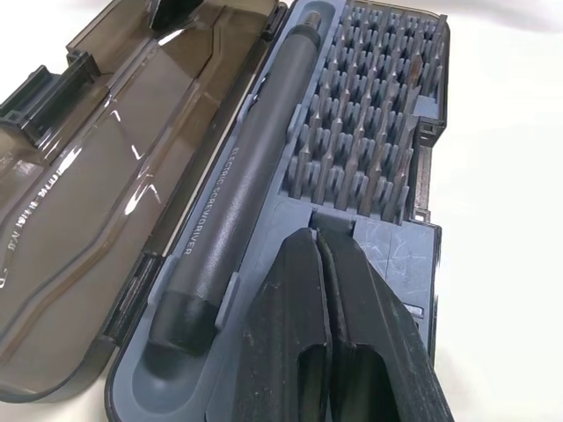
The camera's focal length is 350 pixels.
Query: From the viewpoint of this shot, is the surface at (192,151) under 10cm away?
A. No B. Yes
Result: A
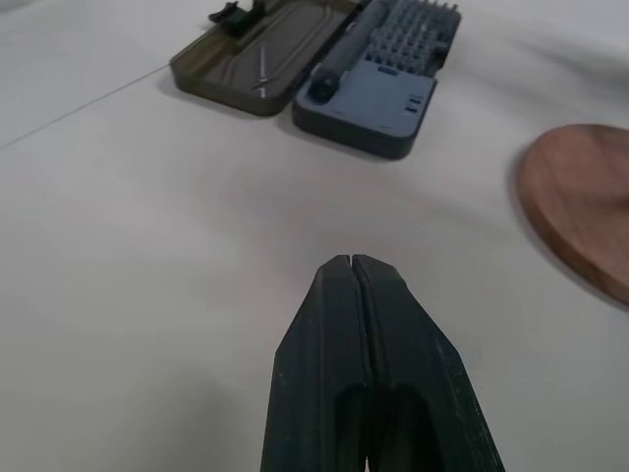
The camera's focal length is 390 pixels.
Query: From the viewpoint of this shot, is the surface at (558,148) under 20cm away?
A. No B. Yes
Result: A
